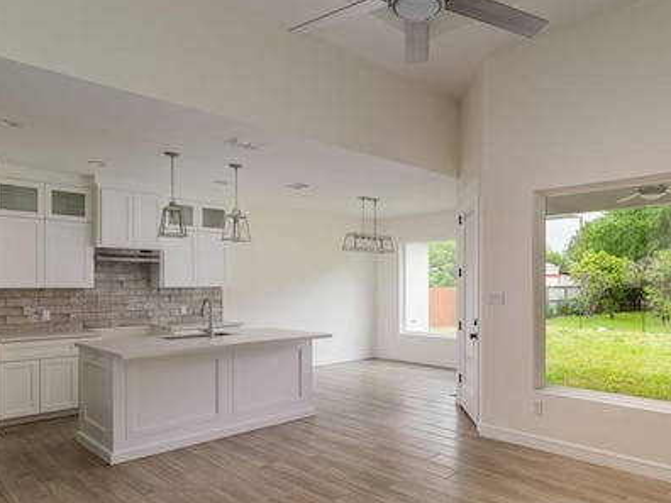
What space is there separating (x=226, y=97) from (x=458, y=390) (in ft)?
13.4

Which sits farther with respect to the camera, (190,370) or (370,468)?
(190,370)

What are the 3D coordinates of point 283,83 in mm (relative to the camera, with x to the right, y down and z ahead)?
(-374, -1291, 4008)

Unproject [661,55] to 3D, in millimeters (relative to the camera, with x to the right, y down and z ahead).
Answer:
(2349, -1415, 3375)

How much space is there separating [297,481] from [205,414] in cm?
143

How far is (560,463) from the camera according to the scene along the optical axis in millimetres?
3637

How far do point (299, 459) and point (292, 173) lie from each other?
2.98 m

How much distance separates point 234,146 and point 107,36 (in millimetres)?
1420

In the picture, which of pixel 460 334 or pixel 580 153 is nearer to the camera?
pixel 580 153

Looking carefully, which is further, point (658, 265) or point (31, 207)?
point (31, 207)

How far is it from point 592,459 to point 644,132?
8.28ft

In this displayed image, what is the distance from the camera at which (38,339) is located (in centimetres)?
561

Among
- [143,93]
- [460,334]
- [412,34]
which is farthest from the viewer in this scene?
[460,334]

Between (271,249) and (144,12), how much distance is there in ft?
16.8

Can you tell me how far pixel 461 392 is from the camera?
555 cm

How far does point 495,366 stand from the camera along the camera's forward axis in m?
4.30

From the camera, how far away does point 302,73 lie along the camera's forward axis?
4.11m

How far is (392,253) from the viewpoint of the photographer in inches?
342

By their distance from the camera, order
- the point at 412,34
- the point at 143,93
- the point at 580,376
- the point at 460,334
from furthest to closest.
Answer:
the point at 460,334, the point at 580,376, the point at 143,93, the point at 412,34

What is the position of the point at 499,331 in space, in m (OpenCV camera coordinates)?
(1.47, 0.72, 4.29)

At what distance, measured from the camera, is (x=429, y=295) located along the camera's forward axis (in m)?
9.08

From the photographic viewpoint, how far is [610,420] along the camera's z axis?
354 centimetres

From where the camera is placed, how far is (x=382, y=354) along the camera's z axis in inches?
366
